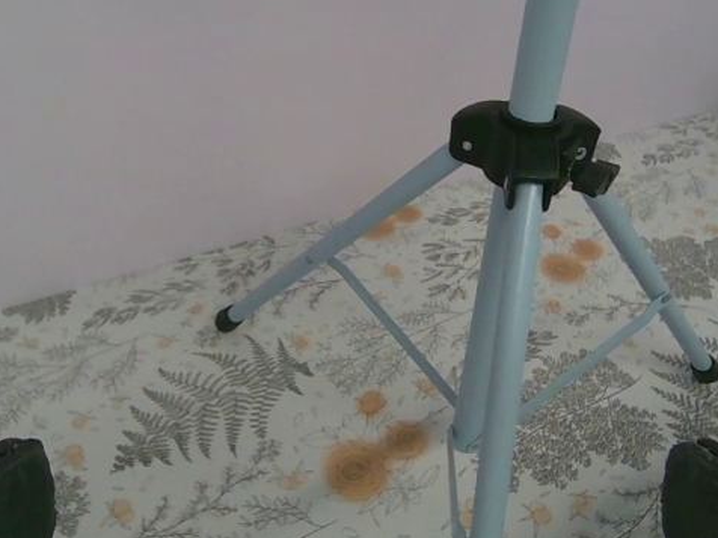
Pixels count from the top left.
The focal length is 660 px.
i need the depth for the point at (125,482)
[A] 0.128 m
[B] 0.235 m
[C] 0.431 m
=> [C]
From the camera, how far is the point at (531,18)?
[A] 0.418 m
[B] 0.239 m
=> [B]
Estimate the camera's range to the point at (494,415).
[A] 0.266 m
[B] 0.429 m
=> [A]
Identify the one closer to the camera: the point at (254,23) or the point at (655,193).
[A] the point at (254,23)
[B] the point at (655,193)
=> [A]
